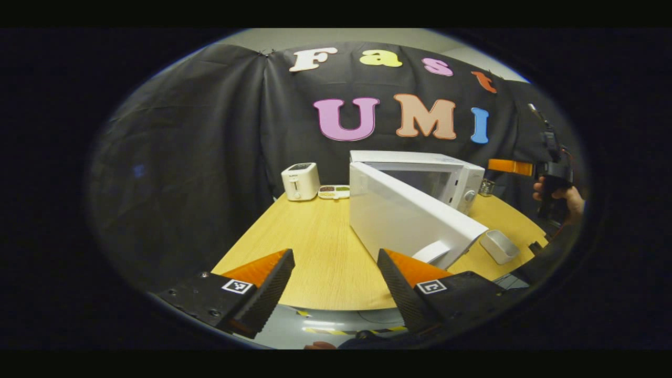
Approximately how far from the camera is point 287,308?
238 millimetres

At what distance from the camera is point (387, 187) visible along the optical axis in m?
0.268

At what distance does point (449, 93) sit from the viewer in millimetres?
568

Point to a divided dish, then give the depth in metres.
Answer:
(334, 192), 0.787 metres

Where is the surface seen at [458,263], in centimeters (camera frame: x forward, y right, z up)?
(29.2, 29.9, -19.8)

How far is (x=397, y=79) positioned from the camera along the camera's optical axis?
0.586 m

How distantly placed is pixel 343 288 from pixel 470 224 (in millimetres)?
269

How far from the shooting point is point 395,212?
0.257m

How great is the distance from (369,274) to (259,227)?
0.380 metres

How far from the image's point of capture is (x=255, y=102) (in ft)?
2.077

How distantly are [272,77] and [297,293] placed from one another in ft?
3.192

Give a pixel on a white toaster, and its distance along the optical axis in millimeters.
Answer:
[300, 180], 652 millimeters

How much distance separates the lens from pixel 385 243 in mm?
298

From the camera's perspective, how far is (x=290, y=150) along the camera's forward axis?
811 millimetres

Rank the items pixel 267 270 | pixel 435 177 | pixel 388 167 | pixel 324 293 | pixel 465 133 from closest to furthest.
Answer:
pixel 267 270 → pixel 324 293 → pixel 388 167 → pixel 435 177 → pixel 465 133

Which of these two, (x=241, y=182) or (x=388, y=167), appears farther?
(x=241, y=182)

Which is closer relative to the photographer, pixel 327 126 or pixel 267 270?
pixel 267 270

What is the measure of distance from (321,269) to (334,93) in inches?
30.95

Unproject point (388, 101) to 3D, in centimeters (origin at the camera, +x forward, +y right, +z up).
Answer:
(64.5, 24.3, 48.0)

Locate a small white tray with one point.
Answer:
[499,245]
